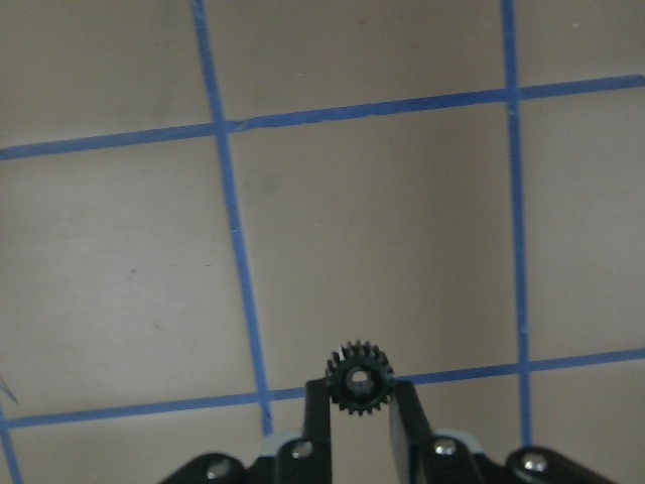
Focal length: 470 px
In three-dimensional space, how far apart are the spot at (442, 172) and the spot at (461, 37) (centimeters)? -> Roughly 10.6 centimeters
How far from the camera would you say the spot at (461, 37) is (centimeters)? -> Roughly 36.7 centimeters
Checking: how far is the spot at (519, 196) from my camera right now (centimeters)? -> Roughly 39.4 centimeters
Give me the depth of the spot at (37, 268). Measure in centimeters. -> Roughly 39.9 centimeters
